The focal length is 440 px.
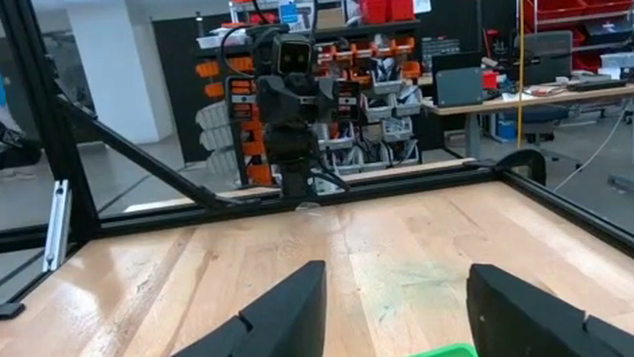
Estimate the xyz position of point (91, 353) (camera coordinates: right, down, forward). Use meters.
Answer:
(-0.218, 0.171, 0.432)

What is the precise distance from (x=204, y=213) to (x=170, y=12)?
188.61 inches

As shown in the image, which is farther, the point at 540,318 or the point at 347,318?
the point at 347,318

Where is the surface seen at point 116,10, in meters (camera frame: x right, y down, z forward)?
(-2.168, -1.830, 5.046)

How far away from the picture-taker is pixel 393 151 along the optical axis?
7.900ft

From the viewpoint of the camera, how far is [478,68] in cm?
222.0

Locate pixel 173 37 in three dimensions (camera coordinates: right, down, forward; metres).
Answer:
(-1.462, -1.448, 4.703)

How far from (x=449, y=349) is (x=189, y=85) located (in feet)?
15.613

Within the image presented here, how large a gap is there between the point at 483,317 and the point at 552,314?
0.81 inches

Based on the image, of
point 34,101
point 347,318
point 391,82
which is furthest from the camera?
point 391,82

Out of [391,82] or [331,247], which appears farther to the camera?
[391,82]

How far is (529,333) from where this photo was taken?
7.1 cm

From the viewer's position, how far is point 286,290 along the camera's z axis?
8.6cm

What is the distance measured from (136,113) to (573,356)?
5.637 m

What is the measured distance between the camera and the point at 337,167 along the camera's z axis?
231.2 cm

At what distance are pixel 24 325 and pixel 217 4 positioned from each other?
16.127 feet

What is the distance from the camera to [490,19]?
459.3cm

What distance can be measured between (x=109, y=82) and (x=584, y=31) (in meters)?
5.091

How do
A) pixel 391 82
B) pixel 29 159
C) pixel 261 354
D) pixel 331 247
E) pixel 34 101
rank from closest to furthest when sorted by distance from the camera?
pixel 261 354, pixel 331 247, pixel 34 101, pixel 29 159, pixel 391 82

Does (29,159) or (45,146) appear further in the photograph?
(29,159)

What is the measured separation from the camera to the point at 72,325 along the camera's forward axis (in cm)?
49.0

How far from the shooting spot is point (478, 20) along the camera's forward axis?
460.7 centimetres

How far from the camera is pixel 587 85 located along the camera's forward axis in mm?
2397
